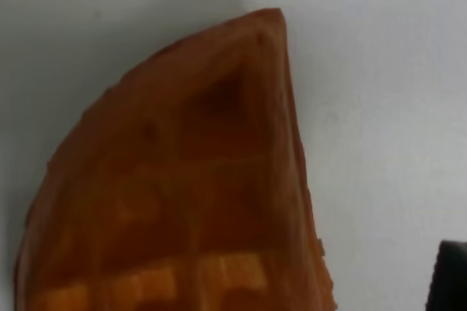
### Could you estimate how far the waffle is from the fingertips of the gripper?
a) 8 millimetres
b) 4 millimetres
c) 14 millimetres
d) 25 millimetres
d)

